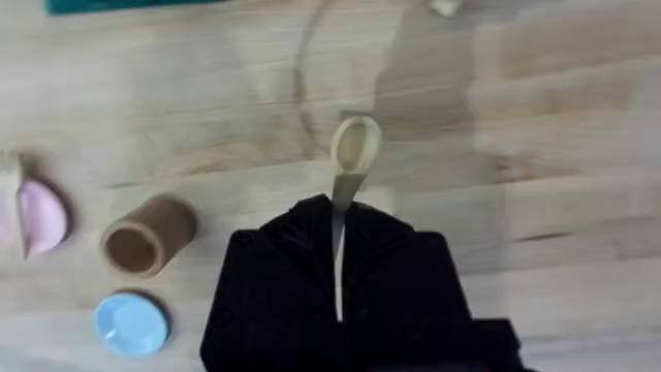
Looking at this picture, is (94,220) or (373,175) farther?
(94,220)

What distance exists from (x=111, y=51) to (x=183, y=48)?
0.218ft

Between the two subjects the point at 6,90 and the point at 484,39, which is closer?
the point at 484,39

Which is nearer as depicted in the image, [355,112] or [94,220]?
[355,112]

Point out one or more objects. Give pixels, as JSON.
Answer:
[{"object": "container", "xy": [148, 237]}, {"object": "wooden spoon", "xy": [354, 147]}]

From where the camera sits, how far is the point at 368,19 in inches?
12.36

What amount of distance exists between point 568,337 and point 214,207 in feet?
1.256

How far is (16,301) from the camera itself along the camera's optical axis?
42.1 centimetres

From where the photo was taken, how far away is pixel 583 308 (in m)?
0.376

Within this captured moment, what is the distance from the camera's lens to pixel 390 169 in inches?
13.76

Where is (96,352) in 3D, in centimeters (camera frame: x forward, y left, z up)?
(43.5, 27.5, -19.9)

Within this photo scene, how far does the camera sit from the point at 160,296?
0.406 m

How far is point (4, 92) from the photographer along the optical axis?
35.2 cm

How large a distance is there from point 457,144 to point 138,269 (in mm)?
306

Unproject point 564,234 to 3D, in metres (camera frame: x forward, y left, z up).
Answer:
(0.356, -0.216, -0.050)

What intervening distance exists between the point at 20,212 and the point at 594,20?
0.557 m

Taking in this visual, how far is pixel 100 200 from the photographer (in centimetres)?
37.8

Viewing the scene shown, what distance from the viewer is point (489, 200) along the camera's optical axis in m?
0.352
